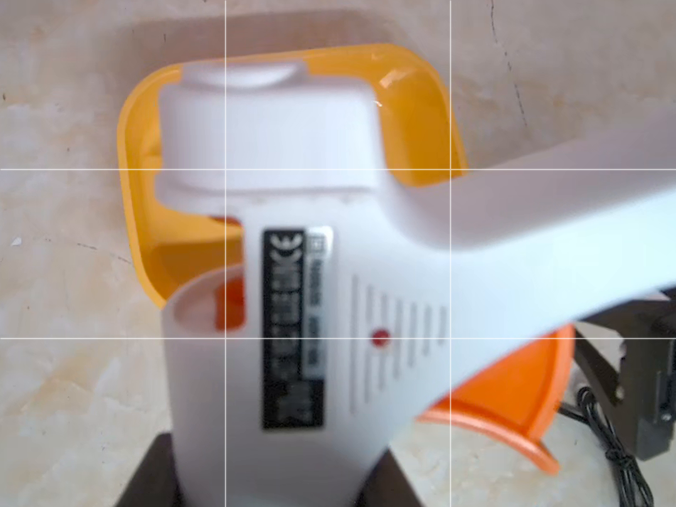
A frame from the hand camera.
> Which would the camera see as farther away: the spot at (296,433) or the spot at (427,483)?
the spot at (427,483)
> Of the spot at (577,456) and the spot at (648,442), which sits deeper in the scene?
the spot at (577,456)
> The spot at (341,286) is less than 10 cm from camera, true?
yes
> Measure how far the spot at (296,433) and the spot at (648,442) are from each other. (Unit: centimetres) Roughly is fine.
23 cm
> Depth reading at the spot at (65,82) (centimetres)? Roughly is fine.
32 cm
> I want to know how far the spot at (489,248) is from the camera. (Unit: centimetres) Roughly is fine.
7 cm
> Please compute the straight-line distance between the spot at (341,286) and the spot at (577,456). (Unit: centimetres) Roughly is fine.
47 cm
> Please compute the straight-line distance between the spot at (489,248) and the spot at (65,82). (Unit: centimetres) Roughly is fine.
36 cm
